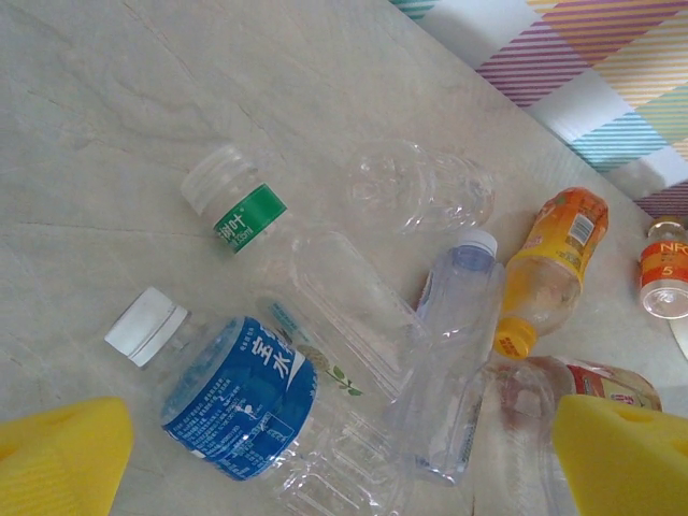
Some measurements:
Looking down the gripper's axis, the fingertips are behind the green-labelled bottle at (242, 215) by 13.7 cm.
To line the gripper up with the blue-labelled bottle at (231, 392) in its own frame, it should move 4.4 cm to the left and 5.2 cm down.
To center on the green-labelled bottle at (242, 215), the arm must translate left.
